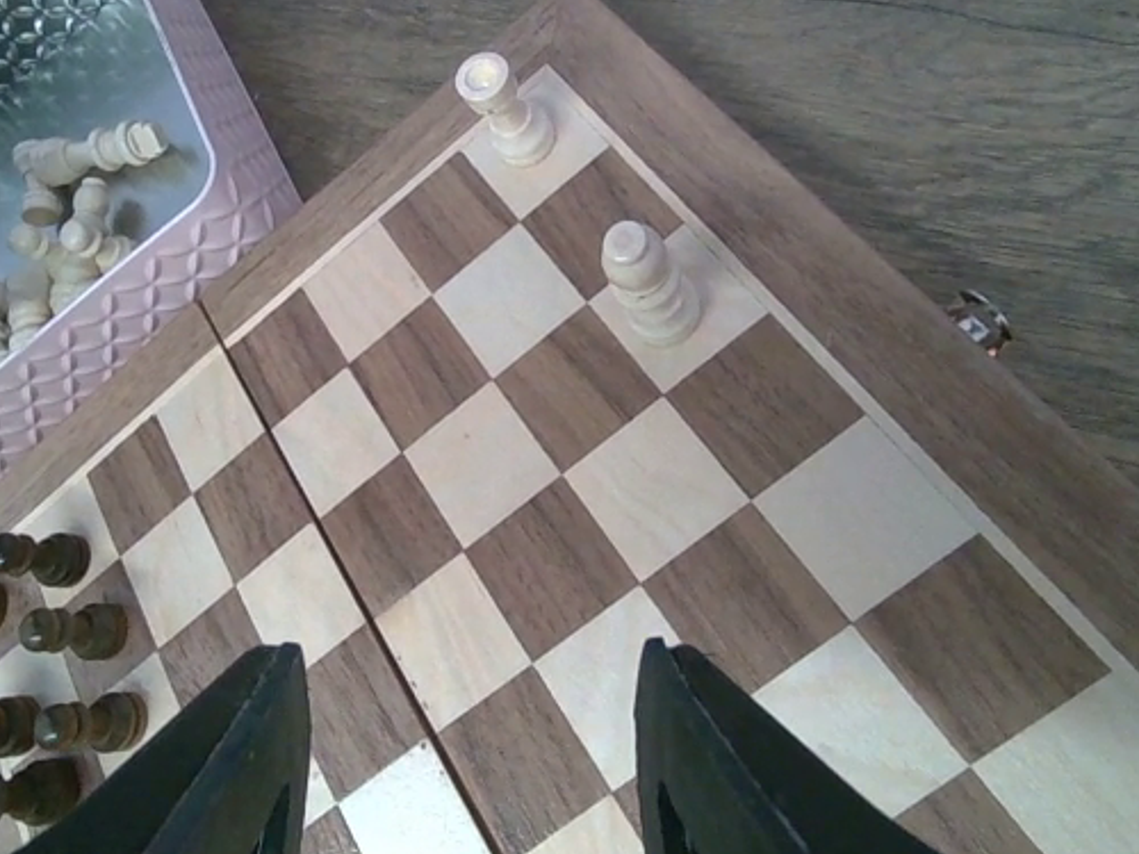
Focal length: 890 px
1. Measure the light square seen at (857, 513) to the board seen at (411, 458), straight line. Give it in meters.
0.103 meters
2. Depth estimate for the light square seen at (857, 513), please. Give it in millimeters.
180 millimeters
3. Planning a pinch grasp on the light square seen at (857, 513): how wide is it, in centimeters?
2.9 centimeters
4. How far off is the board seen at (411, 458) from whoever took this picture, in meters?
0.225 meters
